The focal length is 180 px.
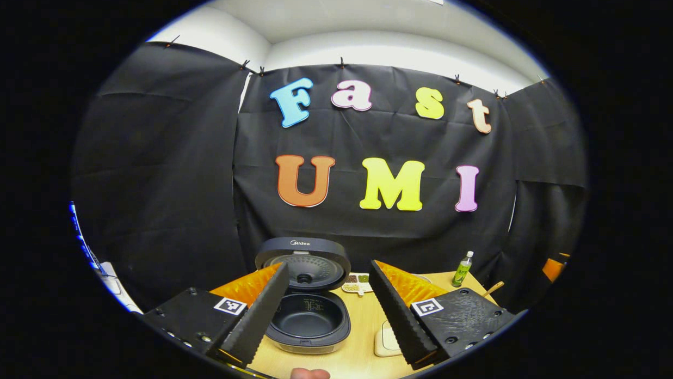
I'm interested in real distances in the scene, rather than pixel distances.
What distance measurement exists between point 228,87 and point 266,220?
2.997ft

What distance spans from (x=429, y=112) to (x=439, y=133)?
13.8cm

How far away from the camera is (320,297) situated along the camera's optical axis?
1.281 feet

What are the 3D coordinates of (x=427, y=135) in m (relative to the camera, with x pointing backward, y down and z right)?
(-0.796, -0.324, 0.484)

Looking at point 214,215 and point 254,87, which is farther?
point 254,87

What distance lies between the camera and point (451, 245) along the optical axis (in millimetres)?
763

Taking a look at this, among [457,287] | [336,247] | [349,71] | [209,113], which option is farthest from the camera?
[349,71]

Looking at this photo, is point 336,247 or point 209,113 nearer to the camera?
point 336,247

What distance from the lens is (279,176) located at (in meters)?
0.89

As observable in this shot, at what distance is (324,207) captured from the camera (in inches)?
34.55

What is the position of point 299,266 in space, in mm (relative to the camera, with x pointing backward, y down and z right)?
(-364, 204, -86)

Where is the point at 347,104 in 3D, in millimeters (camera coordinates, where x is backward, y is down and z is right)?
(-830, -515, 59)

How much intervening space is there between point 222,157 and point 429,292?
39.41 inches

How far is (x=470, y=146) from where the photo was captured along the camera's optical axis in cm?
73.7

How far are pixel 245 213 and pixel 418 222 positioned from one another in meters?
0.96

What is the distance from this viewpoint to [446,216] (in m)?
0.78

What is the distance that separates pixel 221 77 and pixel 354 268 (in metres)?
1.45

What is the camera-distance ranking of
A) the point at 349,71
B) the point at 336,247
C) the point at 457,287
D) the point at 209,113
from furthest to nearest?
the point at 349,71 → the point at 209,113 → the point at 457,287 → the point at 336,247

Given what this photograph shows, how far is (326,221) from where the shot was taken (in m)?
0.87

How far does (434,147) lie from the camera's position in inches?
31.75

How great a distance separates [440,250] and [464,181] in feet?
1.49

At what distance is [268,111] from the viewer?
0.88 metres

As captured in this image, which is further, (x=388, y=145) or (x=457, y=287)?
(x=388, y=145)
